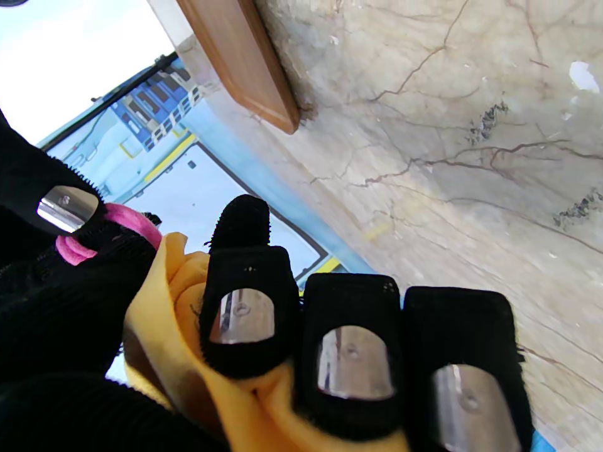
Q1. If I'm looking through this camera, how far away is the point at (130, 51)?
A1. It's roughly 96.9 cm from the lens.

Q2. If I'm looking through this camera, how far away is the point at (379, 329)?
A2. It's roughly 9.1 cm from the lens.

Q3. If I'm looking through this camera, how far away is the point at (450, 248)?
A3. It's roughly 28.1 cm from the lens.

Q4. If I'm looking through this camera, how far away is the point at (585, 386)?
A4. It's roughly 24.1 cm from the lens.

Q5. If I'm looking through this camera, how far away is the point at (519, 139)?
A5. It's roughly 16.2 cm from the lens.

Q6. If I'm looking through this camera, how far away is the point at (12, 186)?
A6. It's roughly 10.1 cm from the lens.

